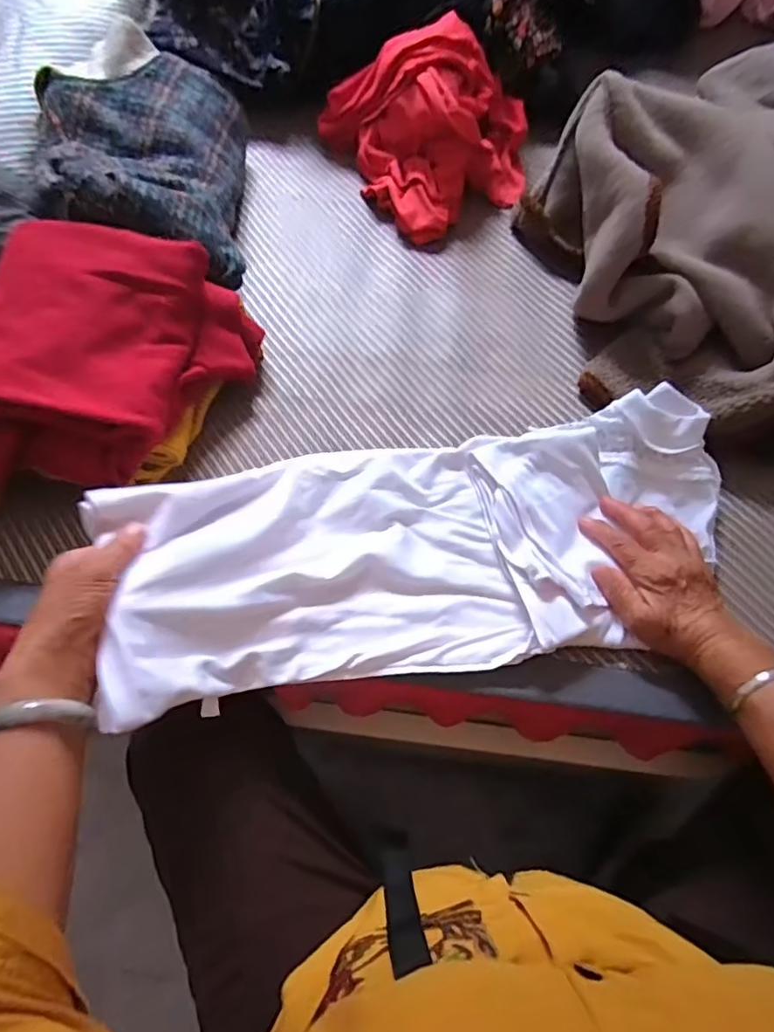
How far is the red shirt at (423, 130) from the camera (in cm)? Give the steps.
Opposite edges: (389, 39), (507, 208)
True size ≈ 25.9 cm
Apparent size = √((507 − 389)² + (208 − 39)²) = 206 px
Focal length ≈ 580 px
Depth = focal length × true size ÷ apparent size = 580 × 25.9 ÷ 206 = 72.9 cm
